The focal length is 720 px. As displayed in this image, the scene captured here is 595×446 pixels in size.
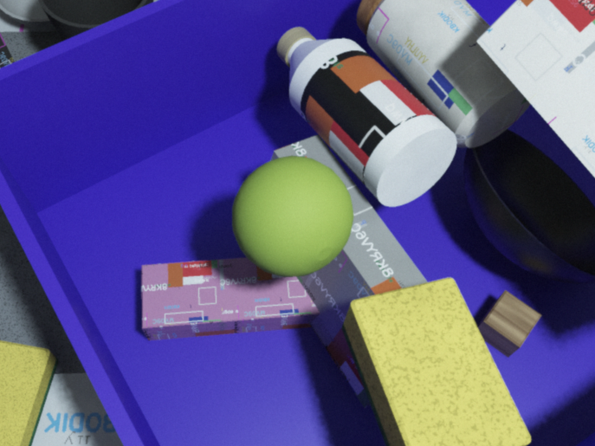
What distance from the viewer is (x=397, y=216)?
2.024ft

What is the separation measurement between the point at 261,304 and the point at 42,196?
20.4 cm

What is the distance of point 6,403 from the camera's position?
1.685ft

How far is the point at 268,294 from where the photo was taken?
54.6 cm

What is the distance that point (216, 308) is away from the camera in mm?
539

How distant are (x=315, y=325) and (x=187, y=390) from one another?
0.108 m

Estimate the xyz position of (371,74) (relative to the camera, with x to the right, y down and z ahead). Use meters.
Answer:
(0.051, -0.102, 0.499)

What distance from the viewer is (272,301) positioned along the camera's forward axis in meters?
0.543

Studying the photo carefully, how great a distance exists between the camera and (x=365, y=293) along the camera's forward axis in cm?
47.9

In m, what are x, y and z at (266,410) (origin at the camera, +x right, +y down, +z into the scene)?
(-0.023, 0.140, 0.543)

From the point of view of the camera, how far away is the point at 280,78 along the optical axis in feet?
2.115

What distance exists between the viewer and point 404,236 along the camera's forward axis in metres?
0.609

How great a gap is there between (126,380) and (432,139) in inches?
11.34

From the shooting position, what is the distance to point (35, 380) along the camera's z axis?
521 millimetres

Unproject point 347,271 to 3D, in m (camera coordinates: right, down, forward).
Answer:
(0.034, 0.033, 0.488)
